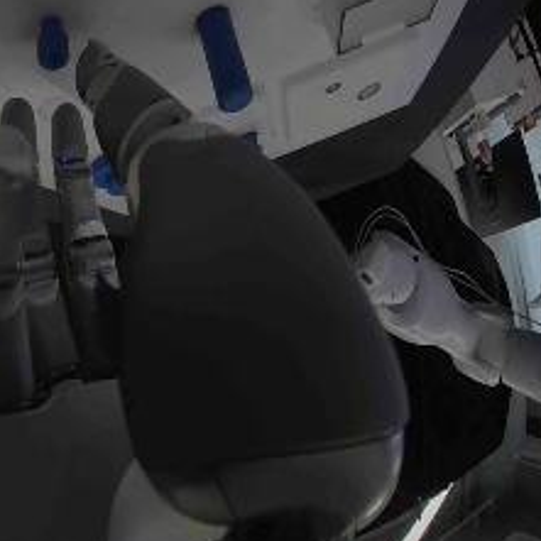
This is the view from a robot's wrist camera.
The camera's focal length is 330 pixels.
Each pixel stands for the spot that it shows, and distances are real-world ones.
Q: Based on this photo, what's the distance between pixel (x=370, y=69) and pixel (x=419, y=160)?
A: It's about 151.9 cm.
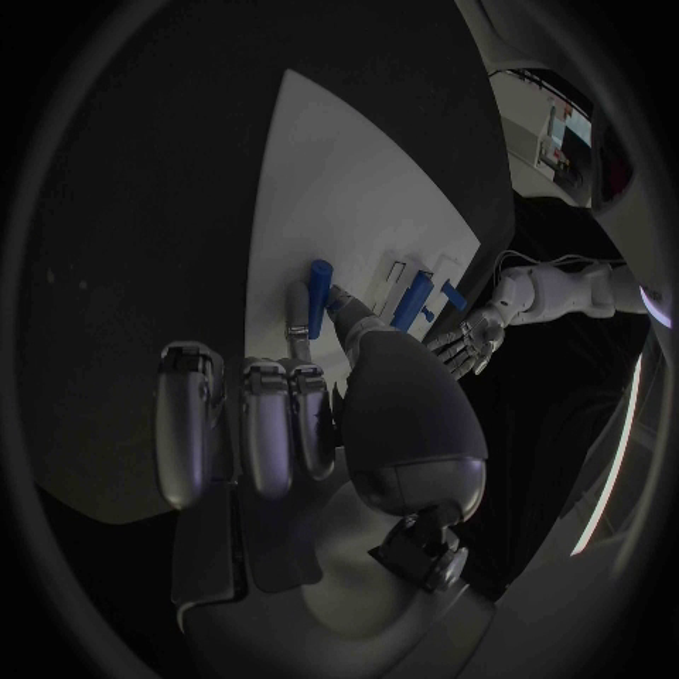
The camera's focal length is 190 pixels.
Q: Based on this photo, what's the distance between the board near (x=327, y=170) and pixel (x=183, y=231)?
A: It's about 8.1 cm.
